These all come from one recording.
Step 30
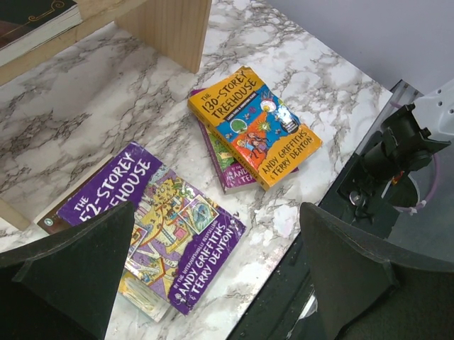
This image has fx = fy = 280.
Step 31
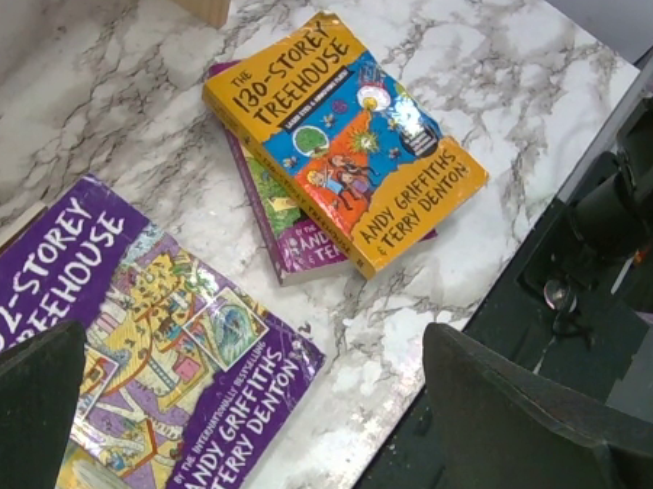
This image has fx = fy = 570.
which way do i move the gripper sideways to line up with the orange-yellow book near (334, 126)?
Right

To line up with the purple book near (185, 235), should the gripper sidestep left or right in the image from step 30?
Left

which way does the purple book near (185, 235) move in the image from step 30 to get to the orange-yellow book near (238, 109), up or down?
Up

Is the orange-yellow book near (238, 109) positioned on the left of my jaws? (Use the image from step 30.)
No

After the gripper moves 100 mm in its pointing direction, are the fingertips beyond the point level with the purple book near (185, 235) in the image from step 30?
Yes

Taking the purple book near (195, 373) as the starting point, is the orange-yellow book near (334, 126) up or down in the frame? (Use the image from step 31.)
Up

